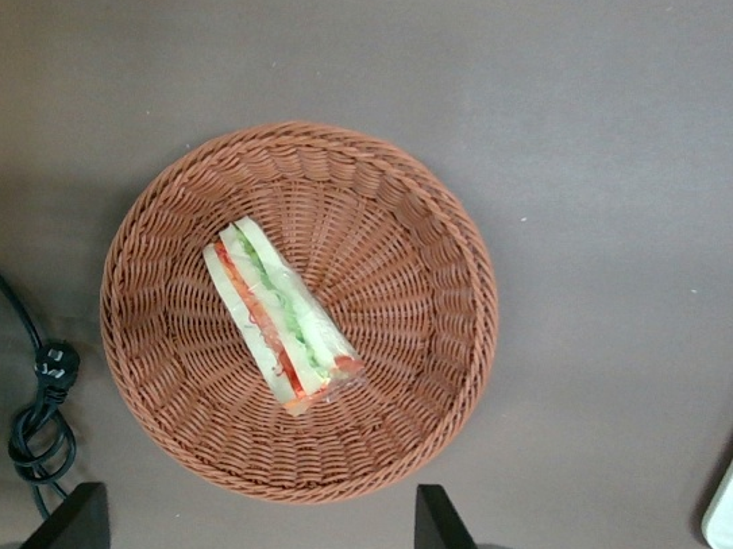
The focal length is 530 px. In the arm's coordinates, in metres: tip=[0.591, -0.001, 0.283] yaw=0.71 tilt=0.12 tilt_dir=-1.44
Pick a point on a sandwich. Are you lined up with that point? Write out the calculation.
Sandwich: at (276, 314)
Where the gripper would land: (302, 334)
Gap right in the picture ≈ -0.018 m
Gap up in the picture ≈ 0.009 m
Picture right, in the arm's axes = (cos(yaw), sin(yaw)) = (cos(0.71), sin(0.71)) = (0.758, 0.652)
Picture up, in the arm's axes = (-sin(yaw), cos(yaw)) = (-0.652, 0.758)
Move = gap right × picture right + gap up × picture up = -0.018 × (0.758, 0.652) + 0.009 × (-0.652, 0.758) = (-0.020, -0.005) m
New position = tip + move = (0.591, -0.001) + (-0.020, -0.005) = (0.571, -0.006) m
Distance to move = √((-0.020)² + (-0.005)²) = 0.021 m
Lined up (within 0.02 m)? 0.021 ≥ 0.02, so no
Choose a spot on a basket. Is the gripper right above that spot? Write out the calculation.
Basket: at (436, 250)
Where the gripper would land: (302, 334)
Gap right in the picture ≈ 0.095 m
Gap up in the picture ≈ 0.043 m
Picture right, in the arm's axes = (cos(yaw), sin(yaw)) = (cos(0.71), sin(0.71)) = (0.758, 0.652)
Picture up, in the arm's axes = (-sin(yaw), cos(yaw)) = (-0.652, 0.758)
Move = gap right × picture right + gap up × picture up = 0.095 × (0.758, 0.652) + 0.043 × (-0.652, 0.758) = (0.044, 0.095) m
New position = tip + move = (0.591, -0.001) + (0.044, 0.095) = (0.635, 0.094) m
Distance to move = √(0.044² + 0.095²) = 0.105 m
Lined up (within 0.02 m)? 0.105 ≥ 0.02, so no
